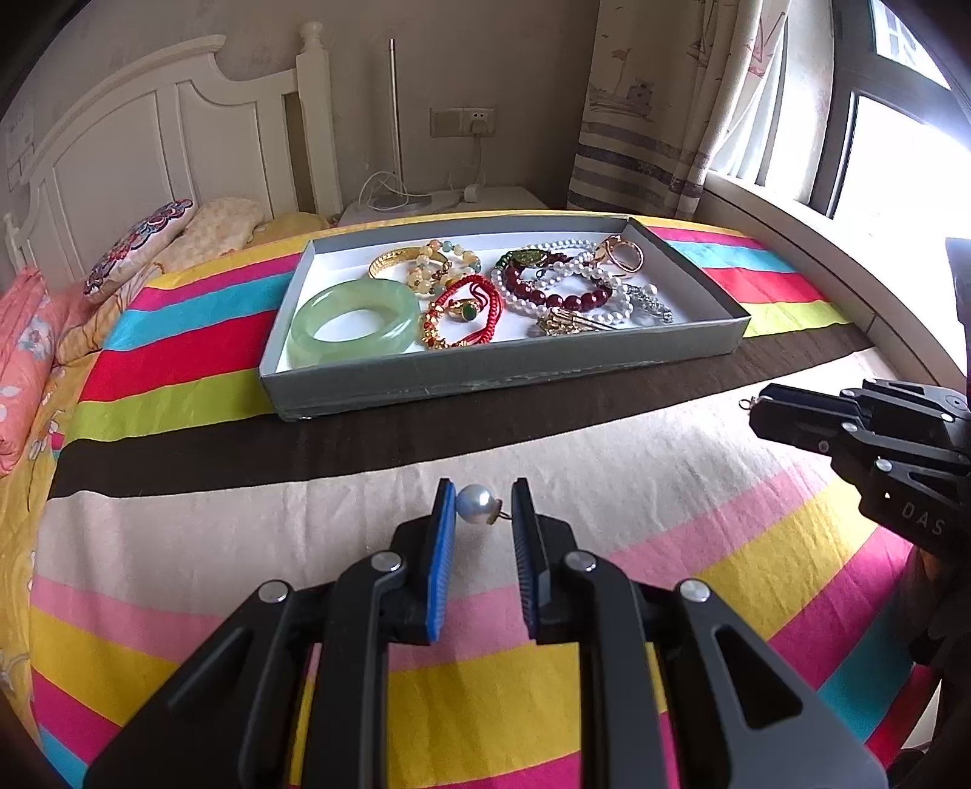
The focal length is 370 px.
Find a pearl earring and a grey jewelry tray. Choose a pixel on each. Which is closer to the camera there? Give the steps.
Pearl earring: at (477, 502), depth ~ 12.0 cm
Grey jewelry tray: at (486, 368), depth ~ 17.3 cm
Comparison: 12.0 < 17.3
Answer: pearl earring
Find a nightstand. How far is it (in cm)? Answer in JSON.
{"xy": [437, 204], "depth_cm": 81.2}
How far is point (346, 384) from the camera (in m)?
0.16
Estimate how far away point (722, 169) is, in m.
0.50
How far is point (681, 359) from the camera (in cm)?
20.5
